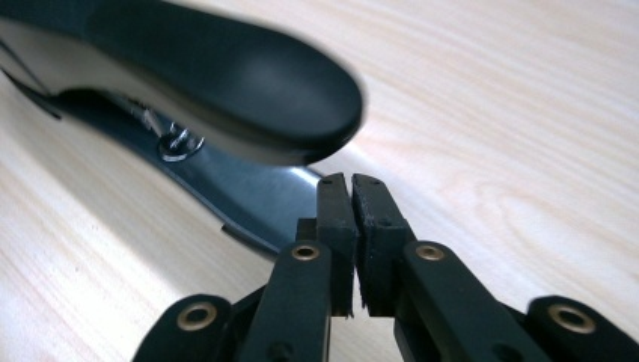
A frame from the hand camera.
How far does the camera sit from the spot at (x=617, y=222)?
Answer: 17.1cm
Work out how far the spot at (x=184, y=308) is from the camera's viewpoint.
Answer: 5.9cm
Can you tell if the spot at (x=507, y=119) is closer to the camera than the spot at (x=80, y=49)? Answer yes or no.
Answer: No
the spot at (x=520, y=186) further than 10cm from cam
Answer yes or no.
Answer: Yes
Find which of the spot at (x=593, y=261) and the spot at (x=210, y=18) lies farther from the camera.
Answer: The spot at (x=593, y=261)
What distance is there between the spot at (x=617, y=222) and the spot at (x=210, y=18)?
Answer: 21.5cm
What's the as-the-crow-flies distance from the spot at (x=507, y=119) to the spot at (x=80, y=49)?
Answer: 21.4cm
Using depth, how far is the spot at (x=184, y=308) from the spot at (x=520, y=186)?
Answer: 18.4cm
